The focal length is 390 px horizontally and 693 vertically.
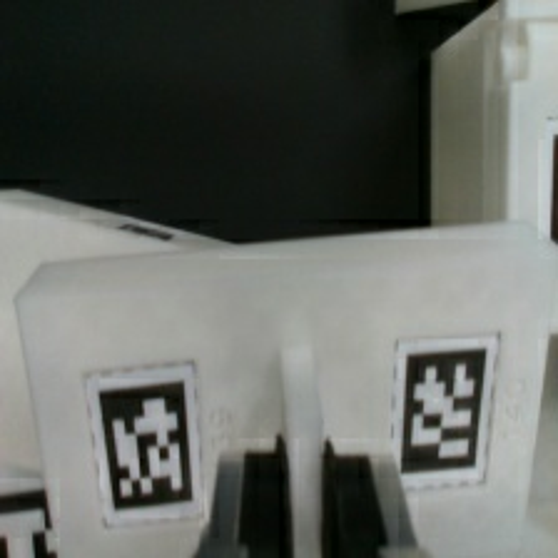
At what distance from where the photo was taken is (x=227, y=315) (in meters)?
0.108

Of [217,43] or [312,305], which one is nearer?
[312,305]

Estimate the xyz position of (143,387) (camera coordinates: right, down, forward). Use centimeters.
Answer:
(-3.9, 1.8, 11.2)

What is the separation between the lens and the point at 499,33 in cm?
12.5

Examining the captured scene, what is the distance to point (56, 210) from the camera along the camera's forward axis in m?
0.148

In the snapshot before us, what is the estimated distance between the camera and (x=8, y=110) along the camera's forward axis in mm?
172

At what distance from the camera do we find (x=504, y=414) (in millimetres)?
118

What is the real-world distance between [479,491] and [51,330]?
12.9 cm

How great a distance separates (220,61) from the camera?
0.569 feet

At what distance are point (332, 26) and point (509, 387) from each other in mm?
109

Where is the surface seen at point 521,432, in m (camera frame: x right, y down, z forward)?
(0.072, 0.027, 0.119)

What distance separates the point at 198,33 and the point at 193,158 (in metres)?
0.030

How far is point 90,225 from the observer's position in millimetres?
145

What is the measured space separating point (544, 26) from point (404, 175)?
6.7 cm

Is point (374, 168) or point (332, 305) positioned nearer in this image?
point (332, 305)

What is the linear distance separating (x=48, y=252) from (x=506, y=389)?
15.7 centimetres

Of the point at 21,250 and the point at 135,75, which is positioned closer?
the point at 21,250

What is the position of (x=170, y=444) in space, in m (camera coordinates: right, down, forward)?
(-0.033, 0.028, 0.116)

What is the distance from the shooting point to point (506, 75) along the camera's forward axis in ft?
0.401

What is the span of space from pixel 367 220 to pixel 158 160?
3.77 inches

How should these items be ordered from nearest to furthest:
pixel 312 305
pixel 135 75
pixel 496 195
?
pixel 312 305 → pixel 496 195 → pixel 135 75

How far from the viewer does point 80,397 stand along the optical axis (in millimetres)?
111

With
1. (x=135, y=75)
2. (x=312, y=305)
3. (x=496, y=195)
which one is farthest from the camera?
(x=135, y=75)
